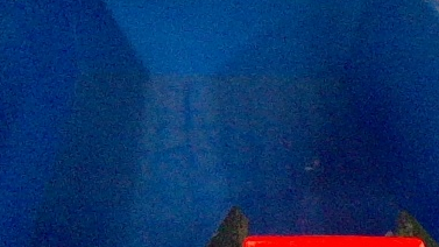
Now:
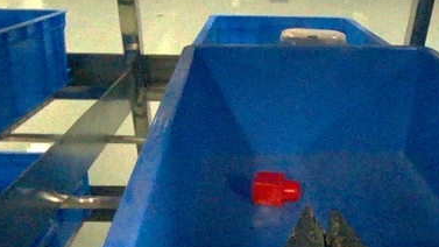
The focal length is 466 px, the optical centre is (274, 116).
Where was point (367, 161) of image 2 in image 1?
[292, 90]
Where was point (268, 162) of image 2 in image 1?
[163, 87]
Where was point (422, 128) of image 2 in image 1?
[364, 56]
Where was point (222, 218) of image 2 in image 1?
[86, 177]
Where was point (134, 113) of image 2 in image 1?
out of view
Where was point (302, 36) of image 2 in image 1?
out of view
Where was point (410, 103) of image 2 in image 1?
[354, 19]
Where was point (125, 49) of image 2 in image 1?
out of view
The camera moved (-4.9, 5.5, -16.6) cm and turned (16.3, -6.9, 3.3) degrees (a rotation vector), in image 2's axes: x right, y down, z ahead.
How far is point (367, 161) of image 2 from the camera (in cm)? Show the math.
Same point in image 1: (292, 90)
Lens distortion: small
With the camera's turn undone = (292, 90) rotated by (-16.3, 6.9, -3.3) degrees = (353, 222)
Disparity in y = 222 - 161 = 61 px
Pixels from centre = 222 - 116 = 106 px
Depth = (focal length × move down - pixels from centre × move ahead) / disparity = (466 × 5.5 - 106 × (-16.6)) / 61 = (2563 - (-1759.6)) / 61 = 4322.6 / 61 = 70.9 cm
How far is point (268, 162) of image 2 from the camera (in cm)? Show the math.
Same point in image 1: (163, 87)
Lens distortion: small
With the camera's turn undone = (163, 87) rotated by (-16.3, 6.9, -3.3) degrees = (222, 226)
Disparity in y = 226 - 162 = 64 px
Pixels from centre = 226 - 116 = 110 px
Depth = (focal length × move down - pixels from centre × move ahead) / disparity = (466 × 5.5 - 110 × (-16.6)) / 64 = (2563 - (-1826)) / 64 = 4389 / 64 = 68.6 cm
